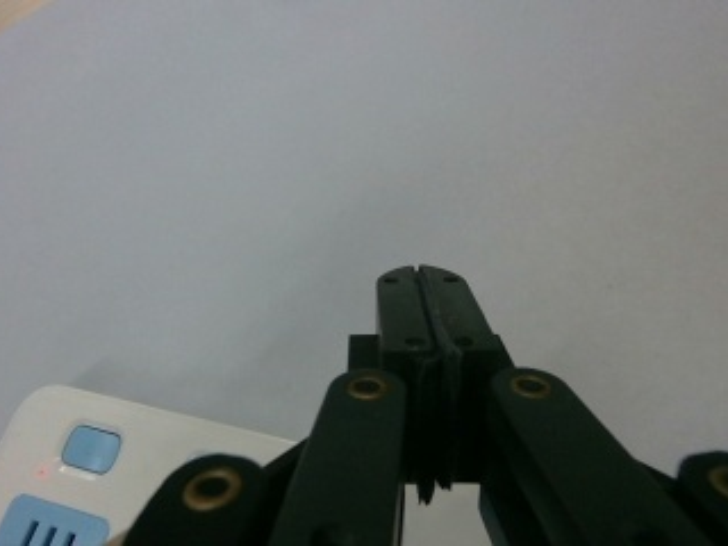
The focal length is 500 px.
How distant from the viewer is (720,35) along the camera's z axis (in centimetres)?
22.5

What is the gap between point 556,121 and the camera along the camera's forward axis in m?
0.21

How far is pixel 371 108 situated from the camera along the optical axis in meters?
0.23

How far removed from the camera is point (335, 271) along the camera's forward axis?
0.643 feet

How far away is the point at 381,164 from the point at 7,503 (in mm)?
175

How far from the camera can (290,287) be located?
0.644 feet

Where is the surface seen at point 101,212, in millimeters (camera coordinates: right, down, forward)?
(-122, -28, 232)

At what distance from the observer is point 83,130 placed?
0.856 feet

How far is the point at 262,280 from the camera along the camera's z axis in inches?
7.87

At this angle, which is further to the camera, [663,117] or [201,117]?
[201,117]

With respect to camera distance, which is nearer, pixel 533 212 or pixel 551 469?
pixel 551 469

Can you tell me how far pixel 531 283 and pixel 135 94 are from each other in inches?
8.92

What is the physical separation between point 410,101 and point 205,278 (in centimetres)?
12.3

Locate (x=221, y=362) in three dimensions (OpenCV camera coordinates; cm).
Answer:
(-5.3, 3.4, 18.7)

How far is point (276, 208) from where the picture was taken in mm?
215

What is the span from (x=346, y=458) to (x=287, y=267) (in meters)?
0.15

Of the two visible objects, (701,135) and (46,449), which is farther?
(701,135)

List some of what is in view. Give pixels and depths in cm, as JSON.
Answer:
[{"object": "power strip", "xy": [67, 478], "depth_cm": 14.5}]
